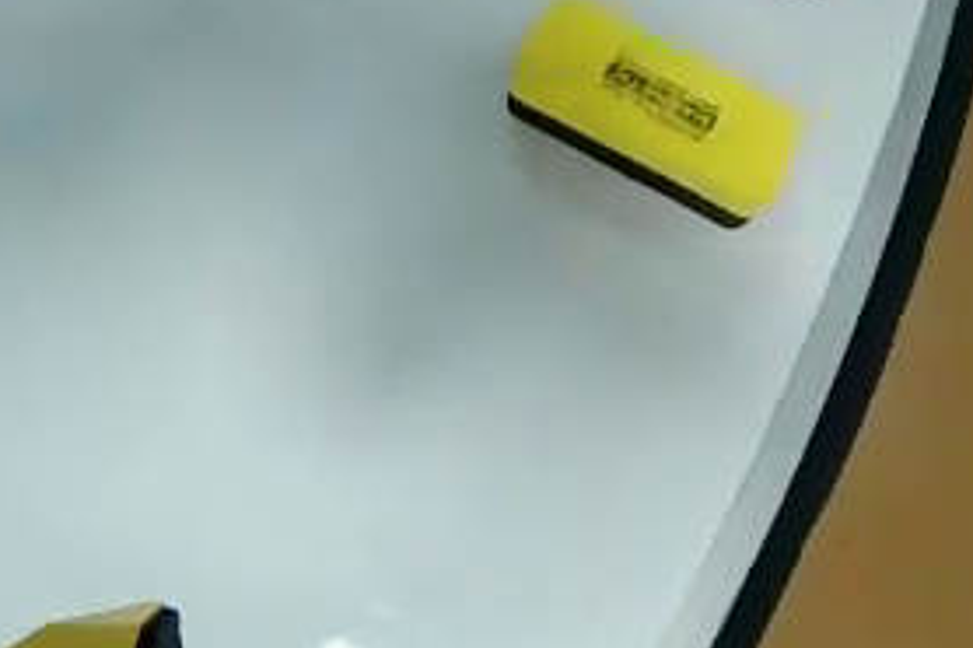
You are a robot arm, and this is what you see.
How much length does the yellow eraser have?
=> about 11.2 centimetres
